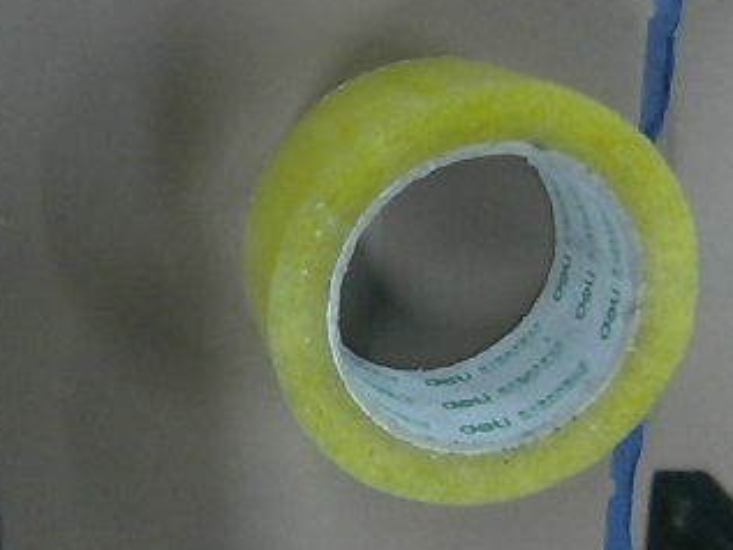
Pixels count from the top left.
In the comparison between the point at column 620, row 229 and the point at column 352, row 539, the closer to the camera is the point at column 620, row 229.
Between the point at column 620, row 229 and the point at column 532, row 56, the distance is 5.8 cm.
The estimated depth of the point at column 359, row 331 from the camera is 32.2 cm.
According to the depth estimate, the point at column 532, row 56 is 30.6 cm from the camera.
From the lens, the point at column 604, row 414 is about 29.5 cm away.
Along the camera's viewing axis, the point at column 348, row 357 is 31.3 cm out.
